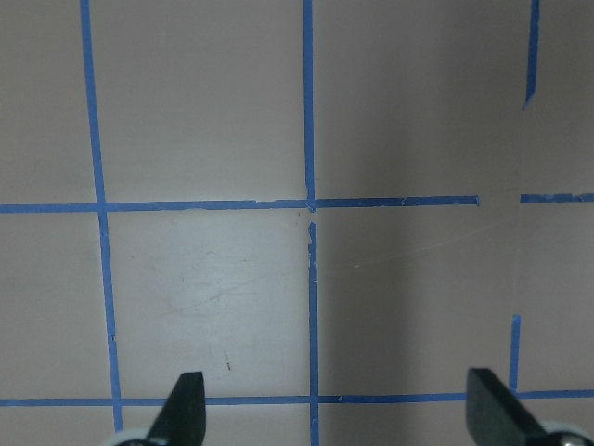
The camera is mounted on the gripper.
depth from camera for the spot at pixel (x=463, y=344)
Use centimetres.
51.2 cm.
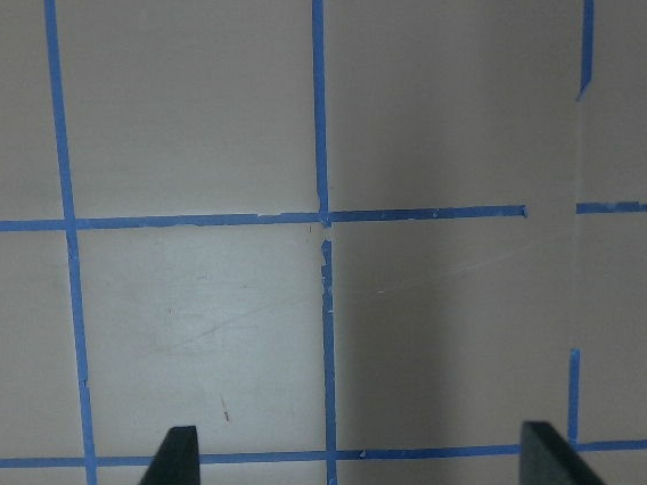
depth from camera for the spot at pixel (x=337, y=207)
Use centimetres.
49.6 cm.
